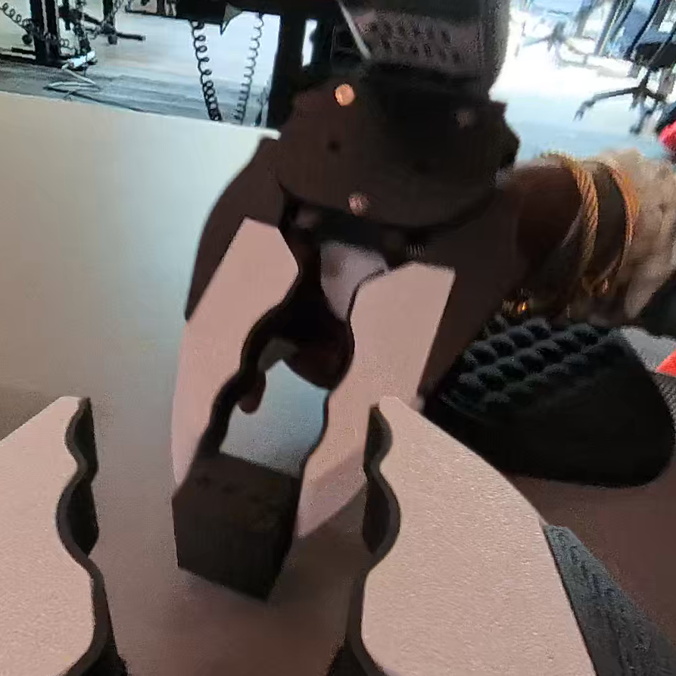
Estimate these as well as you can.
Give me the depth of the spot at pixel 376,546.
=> 10.2cm
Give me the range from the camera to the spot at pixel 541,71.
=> 533.0cm
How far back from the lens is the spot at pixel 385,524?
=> 9.5cm
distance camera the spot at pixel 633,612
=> 7.9cm
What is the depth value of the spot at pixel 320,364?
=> 24.6cm
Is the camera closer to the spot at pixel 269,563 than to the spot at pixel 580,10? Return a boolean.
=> true
